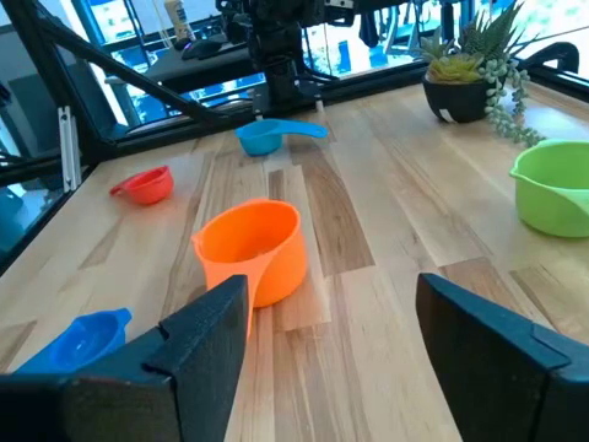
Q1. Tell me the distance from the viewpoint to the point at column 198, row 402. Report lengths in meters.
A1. Depth: 0.067 m.

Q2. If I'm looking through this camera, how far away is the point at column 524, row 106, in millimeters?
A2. About 507 mm from the camera.

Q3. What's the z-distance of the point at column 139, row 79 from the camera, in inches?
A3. 26.7 in or so.

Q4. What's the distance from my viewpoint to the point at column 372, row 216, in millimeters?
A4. Approximately 386 mm.

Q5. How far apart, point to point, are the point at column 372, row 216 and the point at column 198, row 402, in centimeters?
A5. My estimate is 33.3 cm.

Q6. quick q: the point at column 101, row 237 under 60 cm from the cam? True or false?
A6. True

